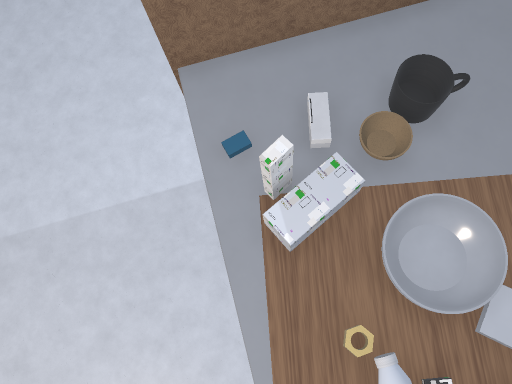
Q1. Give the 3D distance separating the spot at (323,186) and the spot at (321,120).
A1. 12 centimeters

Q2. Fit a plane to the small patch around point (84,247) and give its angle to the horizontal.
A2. 0°

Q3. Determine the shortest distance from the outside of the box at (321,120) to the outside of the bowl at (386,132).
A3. 4 centimeters

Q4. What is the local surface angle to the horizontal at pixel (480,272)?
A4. 46°

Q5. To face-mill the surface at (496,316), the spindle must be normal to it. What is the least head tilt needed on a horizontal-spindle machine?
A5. 90°

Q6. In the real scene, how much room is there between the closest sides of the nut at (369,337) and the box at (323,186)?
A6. 14 centimeters

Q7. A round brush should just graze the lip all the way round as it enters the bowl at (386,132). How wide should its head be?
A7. 8 centimeters

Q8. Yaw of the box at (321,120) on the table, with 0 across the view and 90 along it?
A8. 88°

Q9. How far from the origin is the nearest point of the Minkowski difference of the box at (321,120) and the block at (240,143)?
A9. 10 centimeters

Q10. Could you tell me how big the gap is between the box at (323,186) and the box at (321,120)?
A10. 3 centimeters

